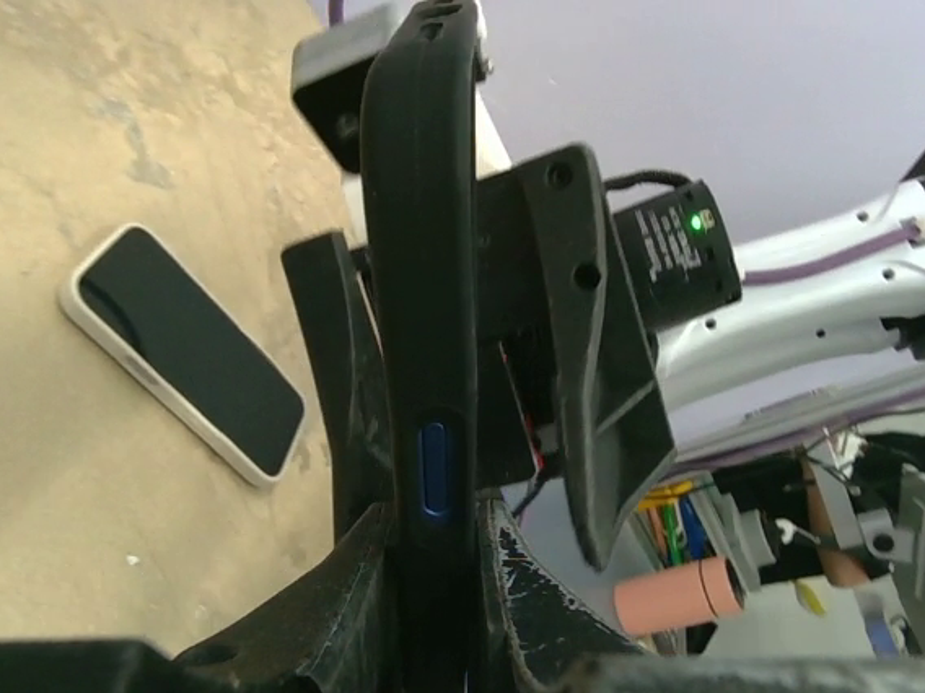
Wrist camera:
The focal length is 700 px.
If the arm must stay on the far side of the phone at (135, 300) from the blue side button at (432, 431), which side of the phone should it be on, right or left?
Left.
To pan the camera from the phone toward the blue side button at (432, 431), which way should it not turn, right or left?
Left.
